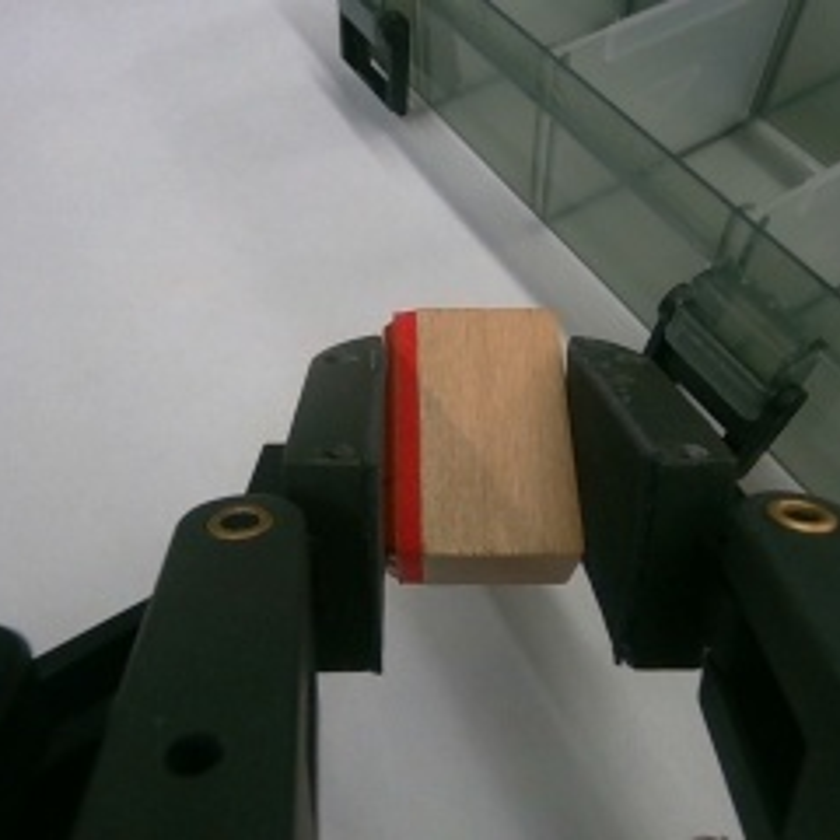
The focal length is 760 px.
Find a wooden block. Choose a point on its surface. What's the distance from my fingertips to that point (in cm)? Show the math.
Where the fingertips would meet: pixel (482, 463), depth ≈ 11.2 cm
Wooden block: pixel (481, 484), depth ≈ 9.4 cm
Forward = object depth - fingertip depth = 9.4 - 11.2 = -1.8 cm
Right of the fingertips ≈ -0.2 cm
Down from the fingertips ≈ 0.2 cm
Distance = √(forward² + right² + down²) = √((-1.8)² + (-0.2)² + 0.2²) = 1.8 cm
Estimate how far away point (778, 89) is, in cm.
17.0
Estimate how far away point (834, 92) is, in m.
0.16
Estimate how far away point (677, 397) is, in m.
0.09
